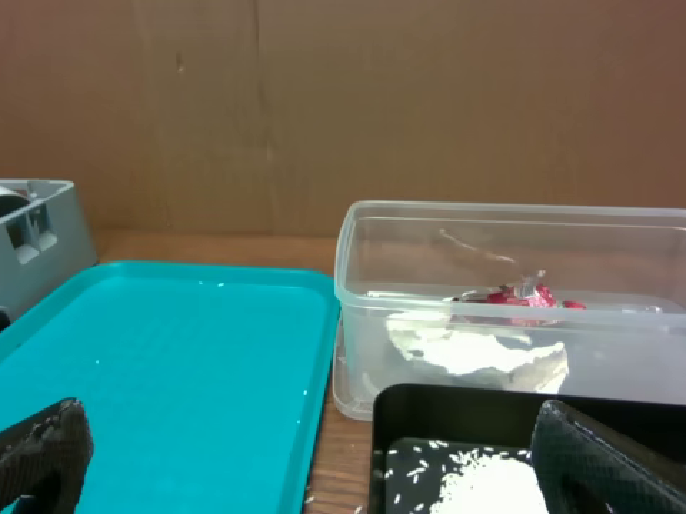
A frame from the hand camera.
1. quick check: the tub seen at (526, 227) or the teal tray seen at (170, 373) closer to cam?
teal tray
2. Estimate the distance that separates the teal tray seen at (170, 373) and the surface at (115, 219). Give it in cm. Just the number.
36
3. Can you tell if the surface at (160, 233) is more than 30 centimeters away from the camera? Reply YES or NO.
YES
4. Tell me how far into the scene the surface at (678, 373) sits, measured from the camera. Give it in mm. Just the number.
322
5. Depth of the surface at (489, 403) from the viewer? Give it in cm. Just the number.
31
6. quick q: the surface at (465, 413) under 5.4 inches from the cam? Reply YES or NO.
NO
